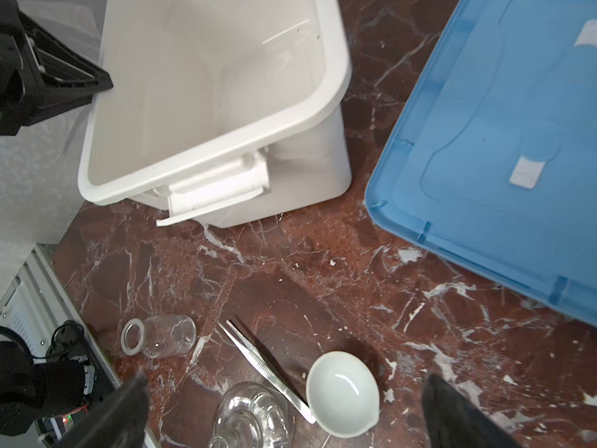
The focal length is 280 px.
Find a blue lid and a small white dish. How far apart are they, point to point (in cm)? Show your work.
Blue lid: pixel (529, 175), depth: about 25.1 cm
Small white dish: pixel (342, 393), depth: about 25.9 cm
Offset across the image: about 25.1 cm
Depth offset = 25.9 - 25.1 = 0.8 cm
Distance = sqrt(offset across the image^2 + depth offset^2) = sqrt(25.1^2 + 0.8^2) = 25.1 cm
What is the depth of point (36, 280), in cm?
54.0
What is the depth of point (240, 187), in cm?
21.5
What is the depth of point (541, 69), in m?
0.269
